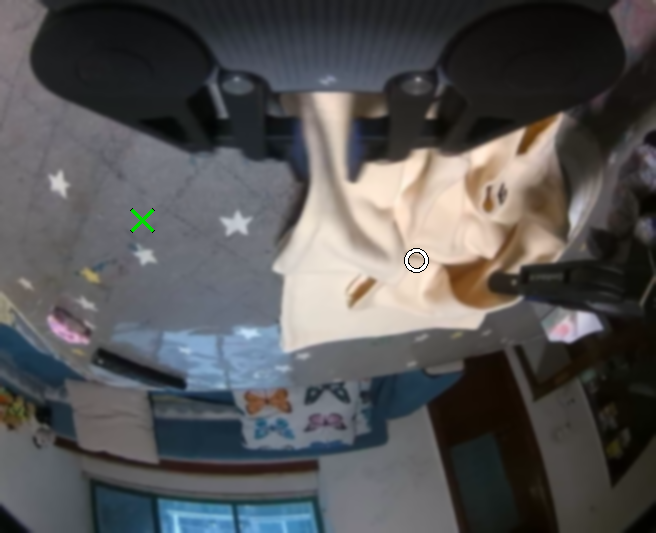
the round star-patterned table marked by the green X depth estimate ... 19.5 cm
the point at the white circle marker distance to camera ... 26.2 cm
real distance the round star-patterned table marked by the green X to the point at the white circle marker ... 22.8 cm
